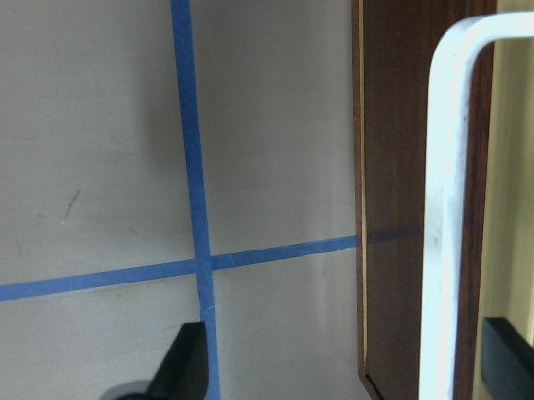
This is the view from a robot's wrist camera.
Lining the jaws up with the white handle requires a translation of 3.3 centimeters right and 9.5 centimeters up.
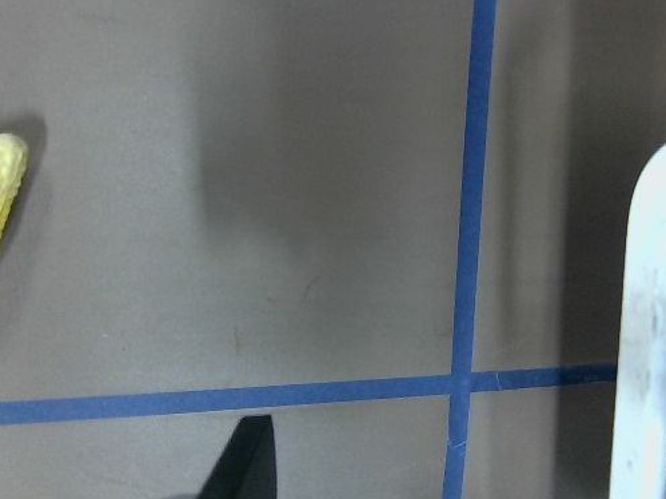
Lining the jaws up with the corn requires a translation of 15.8 centimeters left and 6.9 centimeters up.
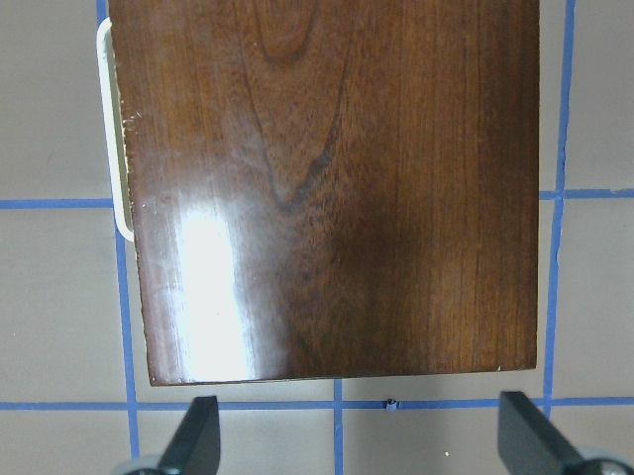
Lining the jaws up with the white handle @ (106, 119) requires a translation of 23.7 centimeters left and 14.6 centimeters up.
